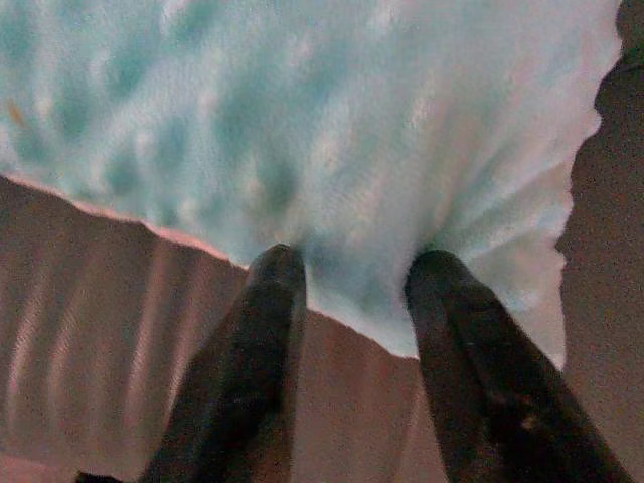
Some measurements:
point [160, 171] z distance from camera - 4.1 inches
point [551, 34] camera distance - 3.4 inches
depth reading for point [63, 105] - 3.9 inches
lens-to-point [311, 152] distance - 3.5 inches
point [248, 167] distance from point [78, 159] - 2.1 inches
